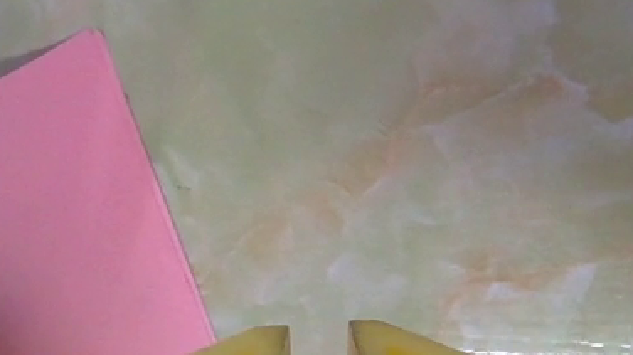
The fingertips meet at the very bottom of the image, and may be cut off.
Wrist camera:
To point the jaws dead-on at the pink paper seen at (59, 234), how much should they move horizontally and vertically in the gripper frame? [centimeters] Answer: Left 7.8 cm, down 5.2 cm
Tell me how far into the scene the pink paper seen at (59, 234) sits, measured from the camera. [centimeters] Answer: Around 20.3 cm
